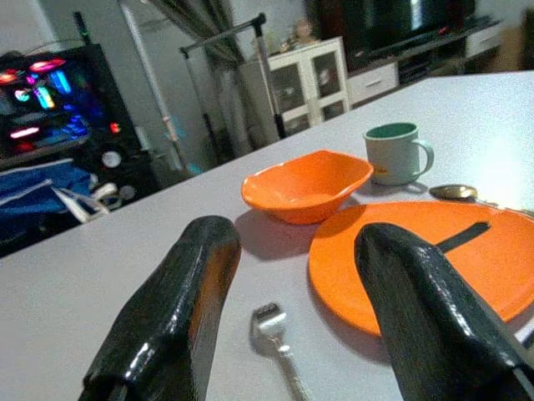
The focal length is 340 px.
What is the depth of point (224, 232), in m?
0.09
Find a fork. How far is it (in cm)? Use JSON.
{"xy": [268, 322], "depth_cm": 32.4}
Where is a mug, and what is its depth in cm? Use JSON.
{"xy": [392, 144], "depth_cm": 50.2}
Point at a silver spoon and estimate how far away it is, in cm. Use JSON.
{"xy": [456, 191], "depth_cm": 46.0}
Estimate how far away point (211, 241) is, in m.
0.08
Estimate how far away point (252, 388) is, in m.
0.27
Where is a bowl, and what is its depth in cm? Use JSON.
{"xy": [304, 188], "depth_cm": 56.4}
